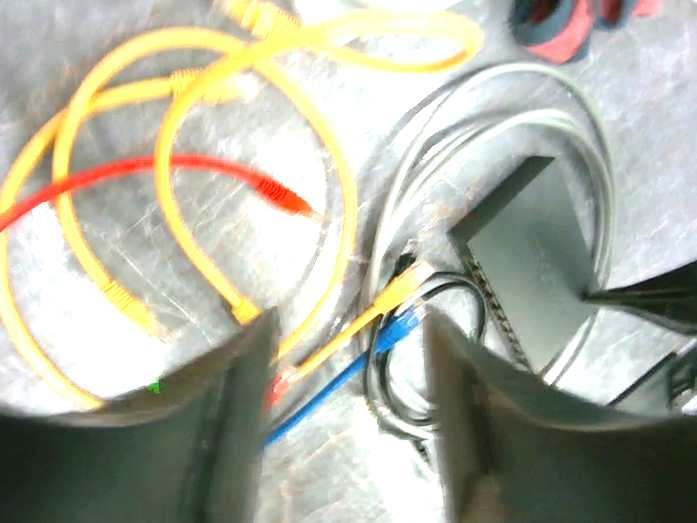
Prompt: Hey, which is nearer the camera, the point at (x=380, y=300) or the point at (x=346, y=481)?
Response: The point at (x=380, y=300) is the nearer one.

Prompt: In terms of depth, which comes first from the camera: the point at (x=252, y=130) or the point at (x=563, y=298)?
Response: The point at (x=252, y=130) is nearer the lens.

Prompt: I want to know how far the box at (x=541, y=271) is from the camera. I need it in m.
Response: About 0.359 m from the camera.

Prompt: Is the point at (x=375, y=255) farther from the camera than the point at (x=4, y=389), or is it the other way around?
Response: It's the point at (x=375, y=255).

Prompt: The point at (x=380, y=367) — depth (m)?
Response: Roughly 0.319 m from the viewpoint.

